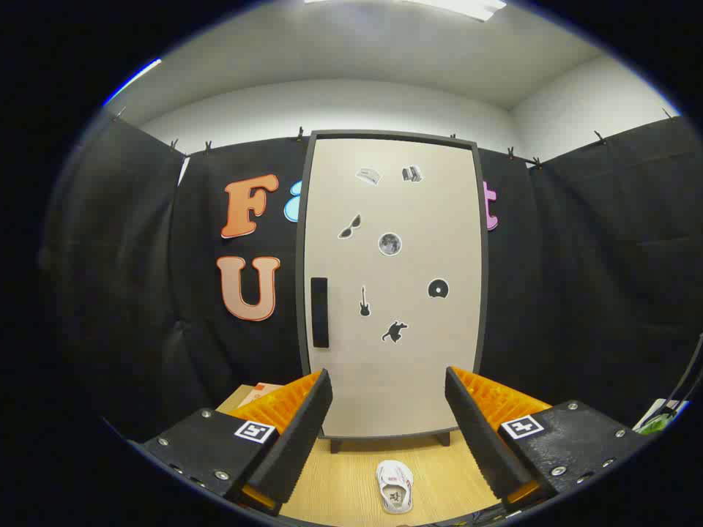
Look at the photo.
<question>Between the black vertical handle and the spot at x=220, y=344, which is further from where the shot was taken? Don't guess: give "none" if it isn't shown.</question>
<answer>spot at x=220, y=344</answer>
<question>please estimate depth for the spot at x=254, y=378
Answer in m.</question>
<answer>1.019</answer>
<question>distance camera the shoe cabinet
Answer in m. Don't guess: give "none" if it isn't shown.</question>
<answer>0.461</answer>
